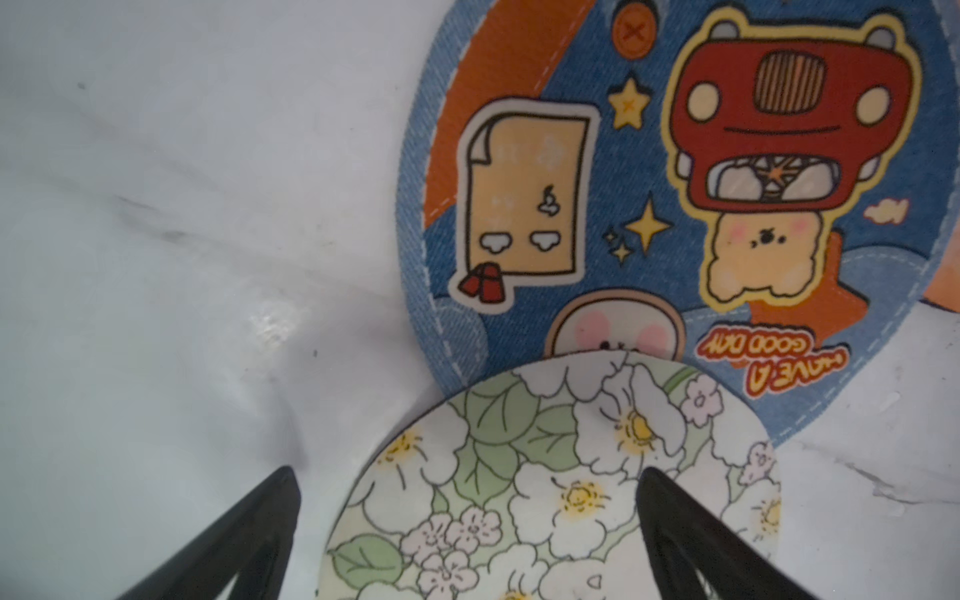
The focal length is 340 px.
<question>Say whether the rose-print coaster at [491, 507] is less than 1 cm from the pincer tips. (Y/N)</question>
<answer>N</answer>
